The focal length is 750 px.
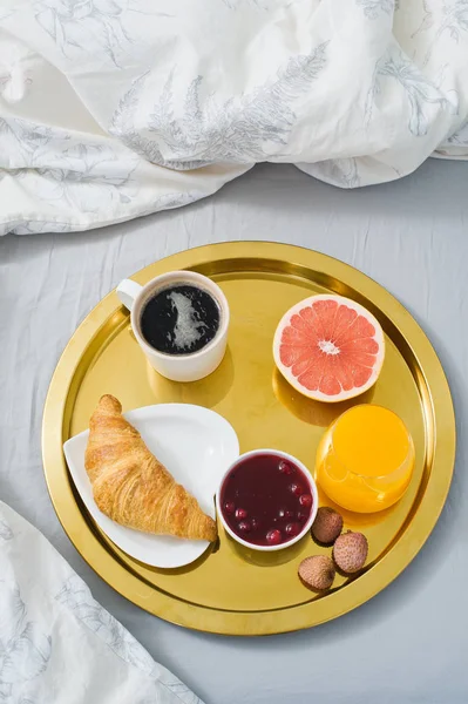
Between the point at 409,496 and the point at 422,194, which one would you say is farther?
the point at 422,194

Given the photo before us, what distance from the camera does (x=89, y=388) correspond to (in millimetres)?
1070

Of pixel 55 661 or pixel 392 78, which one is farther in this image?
pixel 392 78

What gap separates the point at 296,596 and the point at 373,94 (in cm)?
69

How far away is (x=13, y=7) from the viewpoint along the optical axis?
1.08 m

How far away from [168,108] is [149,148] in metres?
0.08

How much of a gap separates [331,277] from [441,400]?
242 mm

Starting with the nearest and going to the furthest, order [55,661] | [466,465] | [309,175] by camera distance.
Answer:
[55,661] → [466,465] → [309,175]

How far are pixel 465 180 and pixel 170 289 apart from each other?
1.77ft

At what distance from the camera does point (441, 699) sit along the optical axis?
931 mm

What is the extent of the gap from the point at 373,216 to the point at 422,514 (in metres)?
0.48

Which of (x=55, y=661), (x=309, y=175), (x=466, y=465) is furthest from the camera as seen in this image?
(x=309, y=175)

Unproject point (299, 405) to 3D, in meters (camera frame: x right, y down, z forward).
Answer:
(0.09, 0.07, 1.04)

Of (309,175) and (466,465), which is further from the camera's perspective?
(309,175)

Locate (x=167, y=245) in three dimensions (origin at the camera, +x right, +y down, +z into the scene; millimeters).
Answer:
(-105, -167, 1177)

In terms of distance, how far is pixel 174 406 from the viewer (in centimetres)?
102

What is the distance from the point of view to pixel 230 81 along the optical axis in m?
1.08

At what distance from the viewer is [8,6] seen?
42.6 inches

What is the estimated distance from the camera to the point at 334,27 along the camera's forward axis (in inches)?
42.3

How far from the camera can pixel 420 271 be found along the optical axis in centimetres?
115

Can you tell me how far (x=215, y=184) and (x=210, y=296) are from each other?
0.83 ft

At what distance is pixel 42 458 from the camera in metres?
1.01

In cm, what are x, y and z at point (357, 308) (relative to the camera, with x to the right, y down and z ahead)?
(17, -6, 103)
